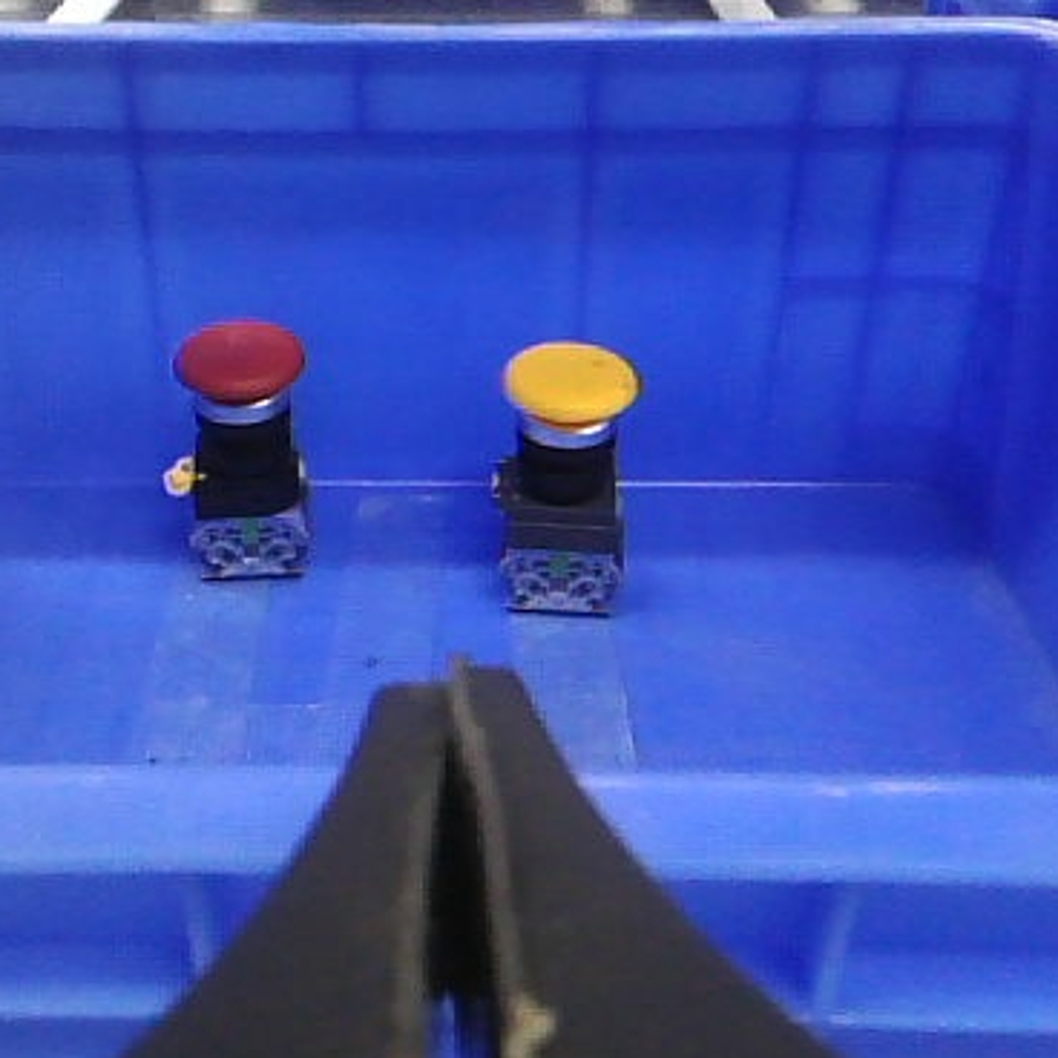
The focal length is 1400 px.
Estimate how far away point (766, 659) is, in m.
0.398
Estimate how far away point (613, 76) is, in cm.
40.5
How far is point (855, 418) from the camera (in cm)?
45.6
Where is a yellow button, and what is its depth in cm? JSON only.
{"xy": [562, 383], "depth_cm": 39.0}
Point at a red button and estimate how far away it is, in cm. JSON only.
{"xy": [242, 357], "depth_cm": 40.5}
